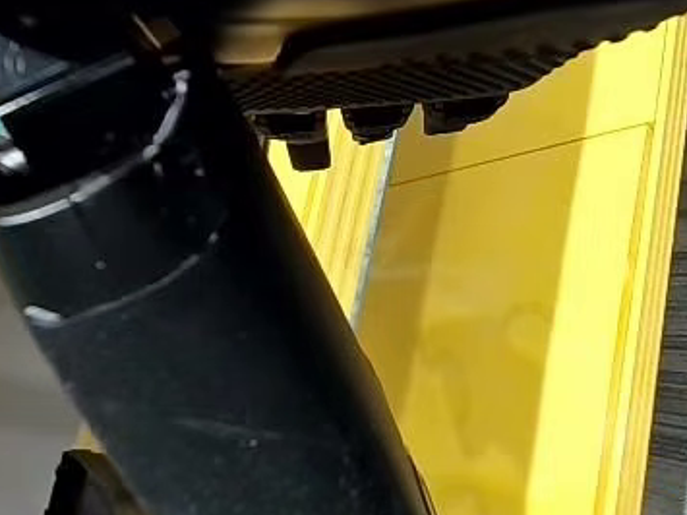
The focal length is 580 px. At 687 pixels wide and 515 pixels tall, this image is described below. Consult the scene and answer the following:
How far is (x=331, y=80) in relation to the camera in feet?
0.242

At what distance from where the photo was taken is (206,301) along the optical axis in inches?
2.20

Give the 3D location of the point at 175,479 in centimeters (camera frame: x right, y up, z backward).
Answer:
(-1.8, -2.4, -6.2)

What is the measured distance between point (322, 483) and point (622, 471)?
1.803ft

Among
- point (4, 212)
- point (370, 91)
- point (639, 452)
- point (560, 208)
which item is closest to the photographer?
point (4, 212)

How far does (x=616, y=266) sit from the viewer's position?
0.576 m

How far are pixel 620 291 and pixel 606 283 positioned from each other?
0.016m

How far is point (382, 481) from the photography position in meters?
0.066

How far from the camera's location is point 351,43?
0.200ft

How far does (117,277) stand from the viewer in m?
0.054

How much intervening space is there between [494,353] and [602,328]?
5.05 inches

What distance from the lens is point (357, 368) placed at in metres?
0.065

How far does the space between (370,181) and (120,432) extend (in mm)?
350

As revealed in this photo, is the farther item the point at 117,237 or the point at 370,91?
the point at 370,91

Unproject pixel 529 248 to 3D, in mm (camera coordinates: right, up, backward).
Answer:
(205, 10, -662)

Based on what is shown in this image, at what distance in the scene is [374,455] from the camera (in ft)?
0.214

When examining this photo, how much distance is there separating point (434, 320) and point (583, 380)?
0.217 metres

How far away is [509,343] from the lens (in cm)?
65.0

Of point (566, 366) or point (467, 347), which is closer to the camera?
point (566, 366)

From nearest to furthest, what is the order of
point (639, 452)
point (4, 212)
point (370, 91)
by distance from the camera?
point (4, 212), point (370, 91), point (639, 452)

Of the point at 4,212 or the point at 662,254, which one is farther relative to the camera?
the point at 662,254

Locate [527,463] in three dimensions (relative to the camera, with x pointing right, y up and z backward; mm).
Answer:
(182, -206, -595)

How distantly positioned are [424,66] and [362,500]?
0.168 feet
